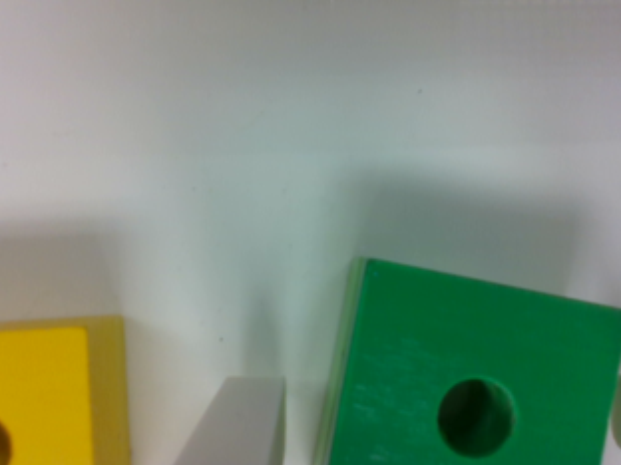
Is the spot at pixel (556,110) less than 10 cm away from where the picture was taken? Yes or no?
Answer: no
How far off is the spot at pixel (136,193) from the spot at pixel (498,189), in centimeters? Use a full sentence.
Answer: The 3D distance between the spot at pixel (498,189) and the spot at pixel (136,193) comes to 9.7 cm.
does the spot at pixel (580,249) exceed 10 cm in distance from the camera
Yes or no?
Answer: yes
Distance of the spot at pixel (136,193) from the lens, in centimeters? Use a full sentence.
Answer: The photo places the spot at pixel (136,193) at a depth of 16.1 cm.
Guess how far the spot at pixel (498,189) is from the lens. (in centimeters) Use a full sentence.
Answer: The photo places the spot at pixel (498,189) at a depth of 16.6 cm.
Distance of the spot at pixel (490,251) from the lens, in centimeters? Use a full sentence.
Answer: The photo places the spot at pixel (490,251) at a depth of 16.6 cm.
